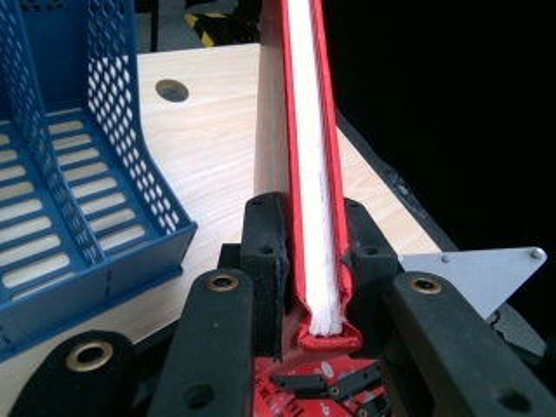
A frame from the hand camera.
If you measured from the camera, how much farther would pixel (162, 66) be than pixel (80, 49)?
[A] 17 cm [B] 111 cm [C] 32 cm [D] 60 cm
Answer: [A]
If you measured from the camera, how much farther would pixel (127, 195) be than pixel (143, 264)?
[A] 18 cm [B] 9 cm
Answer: [B]
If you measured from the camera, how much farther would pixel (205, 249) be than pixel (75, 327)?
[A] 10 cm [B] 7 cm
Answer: [A]
